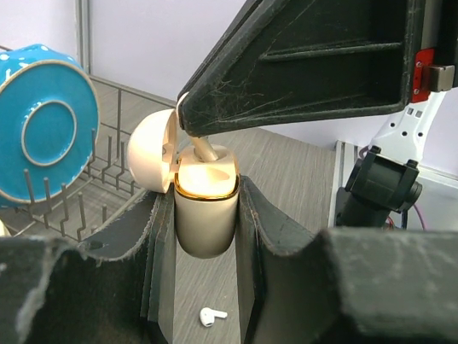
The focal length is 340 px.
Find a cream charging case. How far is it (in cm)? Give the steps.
Pixel: (206, 186)
Edges: (147, 116), (233, 236)
Size in the image = √((233 - 147)² + (236 - 116)²) = 148 px
Physical size ≈ 5.1 cm
Depth = focal length × physical size / size in the image = 340 × 5.1 / 148 = 11.7 cm
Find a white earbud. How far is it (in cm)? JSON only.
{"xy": [208, 314], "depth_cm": 36.8}
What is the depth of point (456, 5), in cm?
10.7
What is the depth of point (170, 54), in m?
0.861
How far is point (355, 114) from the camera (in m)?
0.122
